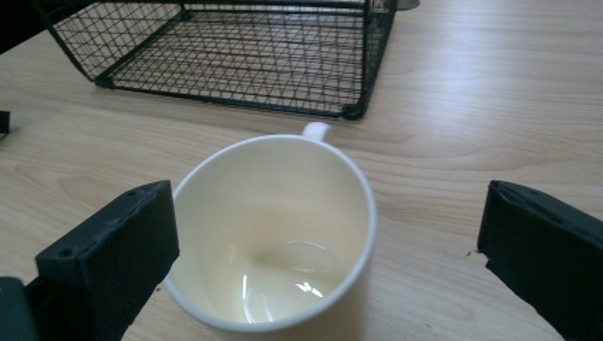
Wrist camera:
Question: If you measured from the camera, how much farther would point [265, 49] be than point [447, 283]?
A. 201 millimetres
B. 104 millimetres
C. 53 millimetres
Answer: A. 201 millimetres

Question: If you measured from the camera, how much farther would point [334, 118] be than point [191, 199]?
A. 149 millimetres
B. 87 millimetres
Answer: A. 149 millimetres

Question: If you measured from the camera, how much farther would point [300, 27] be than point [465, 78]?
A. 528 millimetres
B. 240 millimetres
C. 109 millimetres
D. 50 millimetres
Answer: C. 109 millimetres

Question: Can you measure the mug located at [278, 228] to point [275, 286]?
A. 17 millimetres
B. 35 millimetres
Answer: B. 35 millimetres

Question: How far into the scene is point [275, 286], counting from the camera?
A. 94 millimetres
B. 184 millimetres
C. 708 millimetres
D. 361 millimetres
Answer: B. 184 millimetres

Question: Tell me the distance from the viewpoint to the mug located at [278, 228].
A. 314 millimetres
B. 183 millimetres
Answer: B. 183 millimetres

